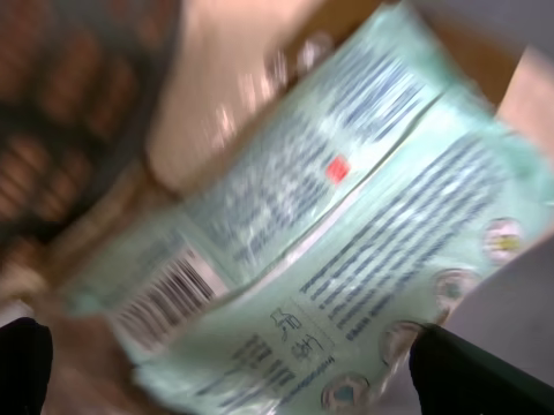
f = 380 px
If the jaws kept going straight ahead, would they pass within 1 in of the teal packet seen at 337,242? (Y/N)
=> N
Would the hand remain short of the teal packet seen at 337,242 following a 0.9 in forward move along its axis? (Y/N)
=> N
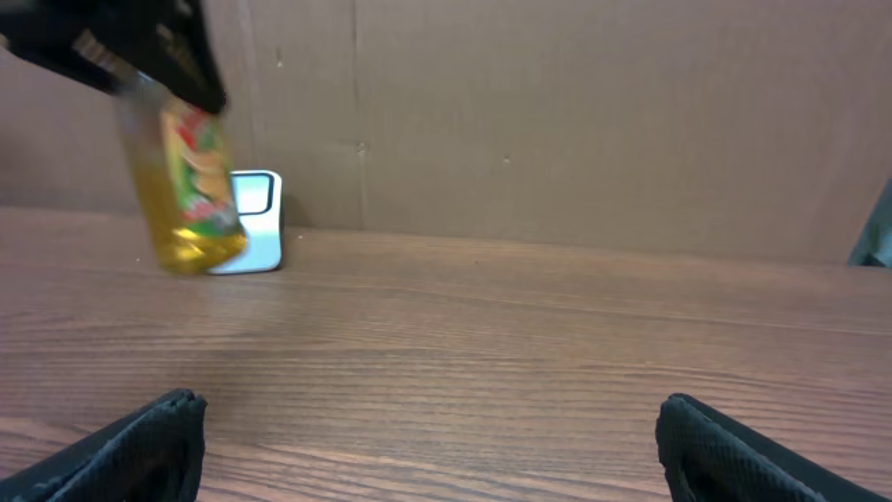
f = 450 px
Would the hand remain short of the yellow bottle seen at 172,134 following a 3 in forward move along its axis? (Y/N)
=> Y
